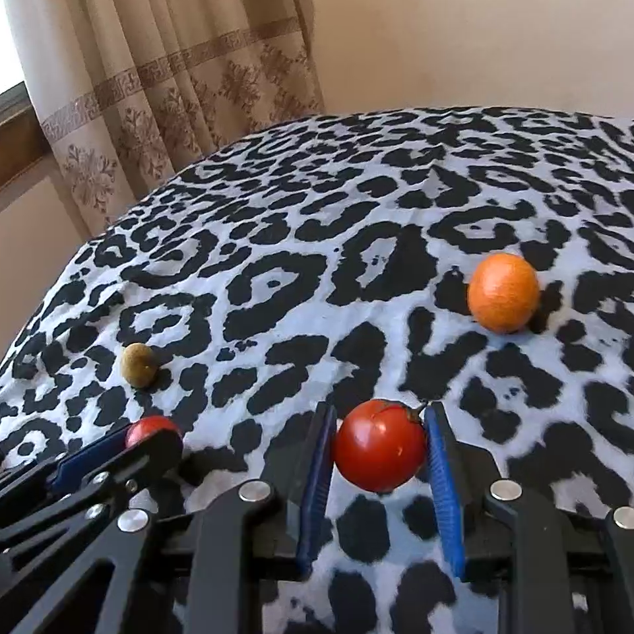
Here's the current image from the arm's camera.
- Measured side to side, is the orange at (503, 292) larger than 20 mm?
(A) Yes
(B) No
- (A) Yes
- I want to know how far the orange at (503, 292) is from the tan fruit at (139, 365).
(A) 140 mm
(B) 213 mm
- (B) 213 mm
